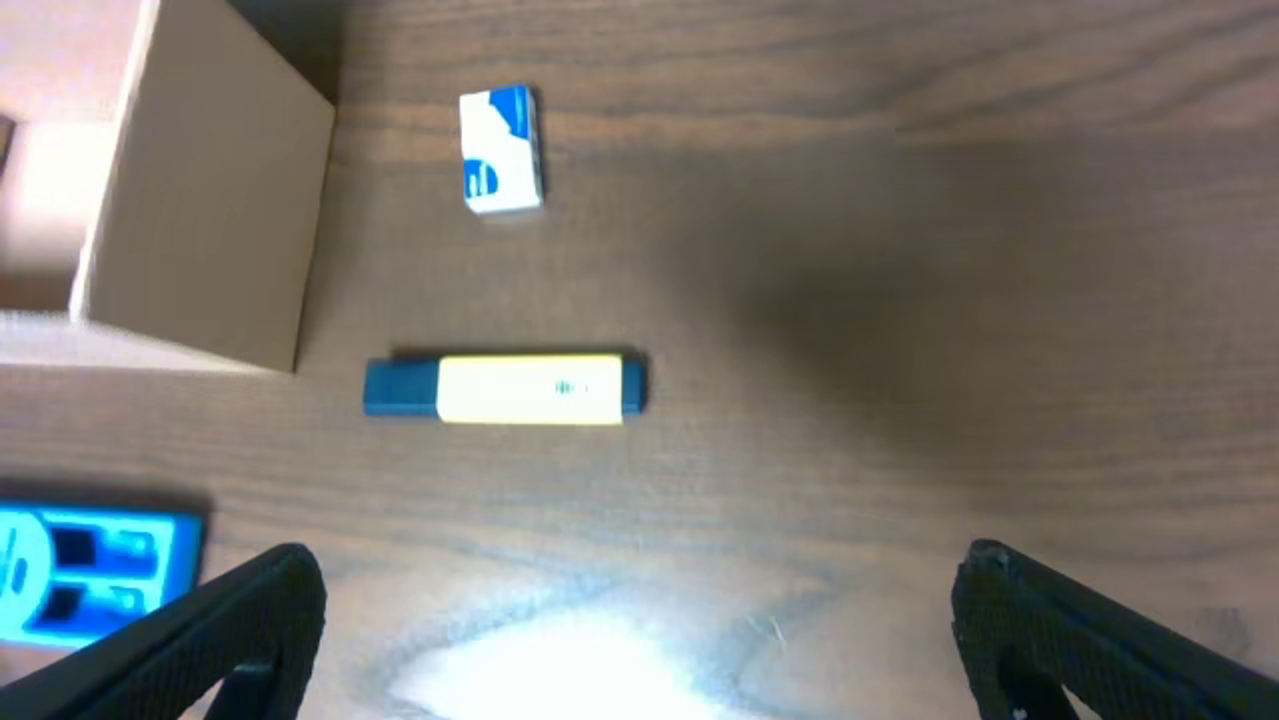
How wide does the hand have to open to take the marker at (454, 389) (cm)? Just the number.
2.6
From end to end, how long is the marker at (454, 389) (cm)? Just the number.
11.6
